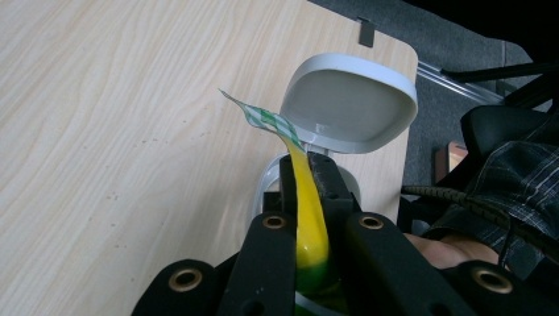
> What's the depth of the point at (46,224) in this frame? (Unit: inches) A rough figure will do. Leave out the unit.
10
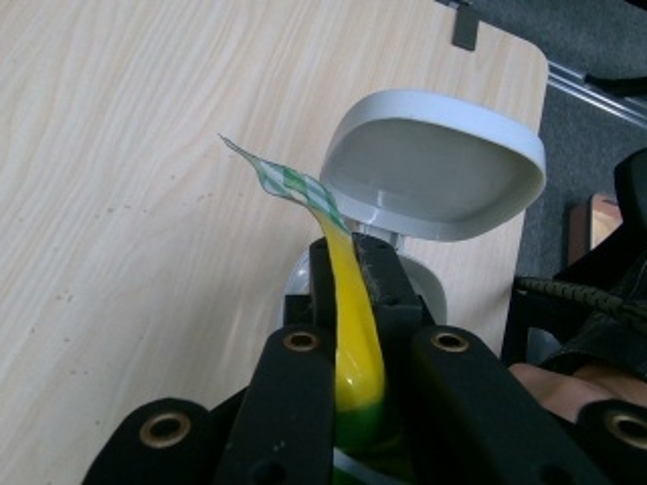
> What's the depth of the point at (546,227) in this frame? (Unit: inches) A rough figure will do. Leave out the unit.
45
